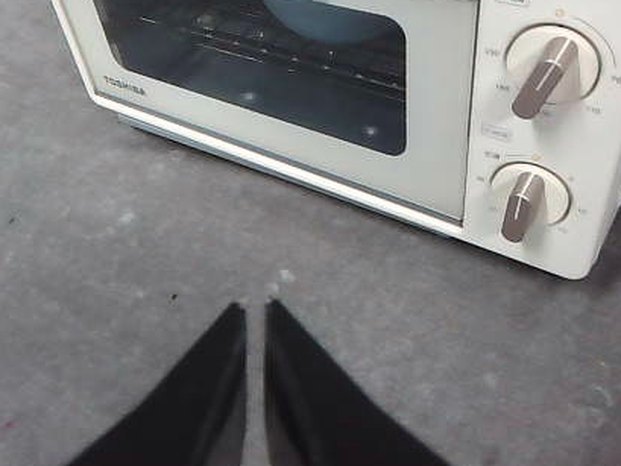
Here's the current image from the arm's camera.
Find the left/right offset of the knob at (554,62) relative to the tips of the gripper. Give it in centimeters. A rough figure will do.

11 centimeters to the right

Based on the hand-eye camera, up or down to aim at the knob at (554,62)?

Up

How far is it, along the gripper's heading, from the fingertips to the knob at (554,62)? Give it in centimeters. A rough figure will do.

Around 15 centimeters

